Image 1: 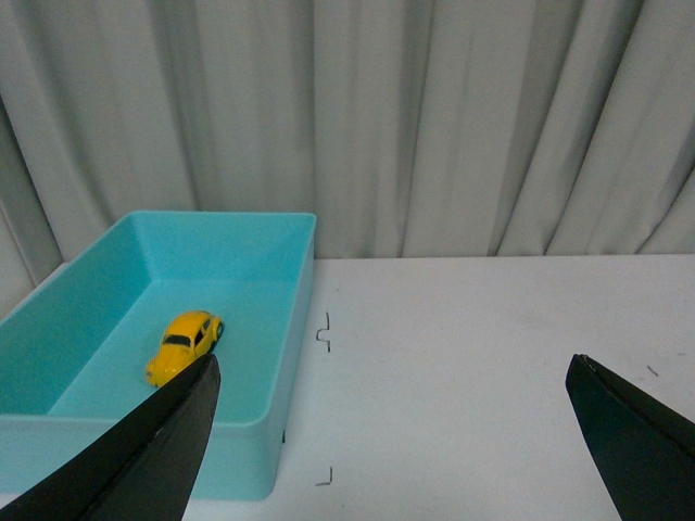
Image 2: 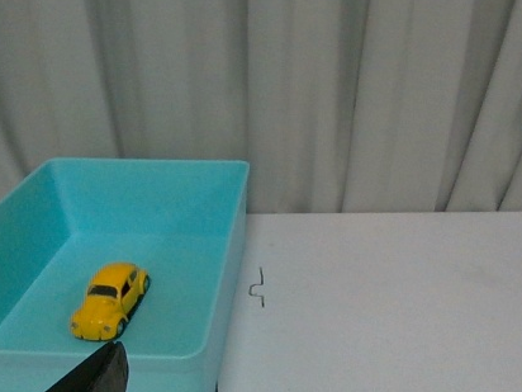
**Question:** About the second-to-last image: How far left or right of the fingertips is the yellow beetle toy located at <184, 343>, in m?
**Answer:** 0.164 meters to the left

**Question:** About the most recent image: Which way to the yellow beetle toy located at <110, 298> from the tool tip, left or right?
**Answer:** left

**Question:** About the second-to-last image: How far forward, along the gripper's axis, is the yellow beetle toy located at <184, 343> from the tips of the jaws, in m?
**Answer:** 0.244 meters

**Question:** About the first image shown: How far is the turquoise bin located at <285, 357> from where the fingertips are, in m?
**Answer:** 0.243 meters

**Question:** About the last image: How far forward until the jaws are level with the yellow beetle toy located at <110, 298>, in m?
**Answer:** 0.282 meters

